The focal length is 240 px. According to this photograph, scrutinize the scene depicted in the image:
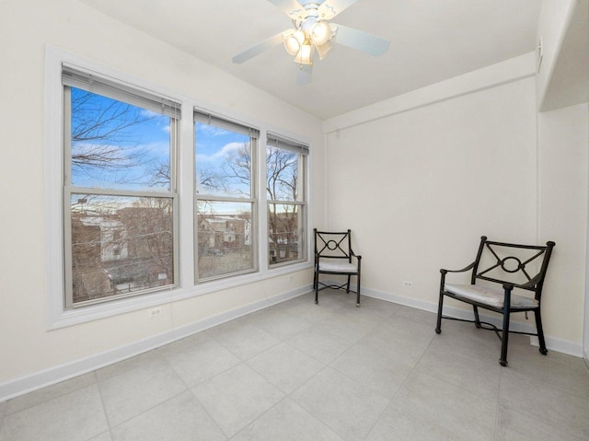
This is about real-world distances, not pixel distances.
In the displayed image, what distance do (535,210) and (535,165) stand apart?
0.44 m

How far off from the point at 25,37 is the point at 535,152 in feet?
13.9

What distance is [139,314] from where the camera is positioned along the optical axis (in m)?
2.05

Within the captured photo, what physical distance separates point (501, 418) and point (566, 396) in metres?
0.60

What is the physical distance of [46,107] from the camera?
1.63m

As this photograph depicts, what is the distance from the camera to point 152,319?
2.12 metres

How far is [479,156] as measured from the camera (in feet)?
8.53

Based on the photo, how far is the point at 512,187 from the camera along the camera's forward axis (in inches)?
95.4

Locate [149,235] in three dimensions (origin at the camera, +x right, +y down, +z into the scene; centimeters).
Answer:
(-135, 14, 219)

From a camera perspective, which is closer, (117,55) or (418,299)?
(117,55)

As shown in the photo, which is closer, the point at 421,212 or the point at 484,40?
the point at 484,40

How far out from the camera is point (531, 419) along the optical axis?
1.37 metres

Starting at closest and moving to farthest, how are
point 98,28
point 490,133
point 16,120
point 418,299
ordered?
point 16,120 < point 98,28 < point 490,133 < point 418,299

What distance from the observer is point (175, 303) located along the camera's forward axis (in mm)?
2262

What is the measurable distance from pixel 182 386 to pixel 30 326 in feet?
3.61

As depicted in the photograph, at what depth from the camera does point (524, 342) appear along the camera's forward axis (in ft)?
7.25

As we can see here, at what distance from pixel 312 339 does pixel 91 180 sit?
235 centimetres

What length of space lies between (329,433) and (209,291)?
168 centimetres

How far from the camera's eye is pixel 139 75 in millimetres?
2043

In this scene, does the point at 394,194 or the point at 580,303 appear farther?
the point at 394,194

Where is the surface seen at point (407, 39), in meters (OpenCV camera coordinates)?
(1.01, -1.63, 2.12)

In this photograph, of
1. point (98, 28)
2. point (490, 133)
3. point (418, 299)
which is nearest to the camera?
point (98, 28)

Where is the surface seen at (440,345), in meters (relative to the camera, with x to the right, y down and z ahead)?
(1.34, 1.15, 2.16)
